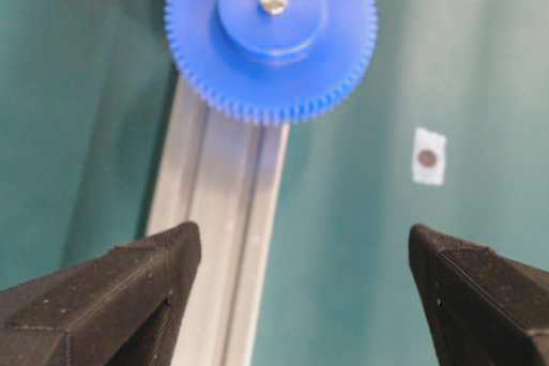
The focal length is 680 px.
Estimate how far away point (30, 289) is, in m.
0.103
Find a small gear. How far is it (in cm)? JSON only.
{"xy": [272, 36], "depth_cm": 30.0}
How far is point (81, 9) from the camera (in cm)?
38.8
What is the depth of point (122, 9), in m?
0.391
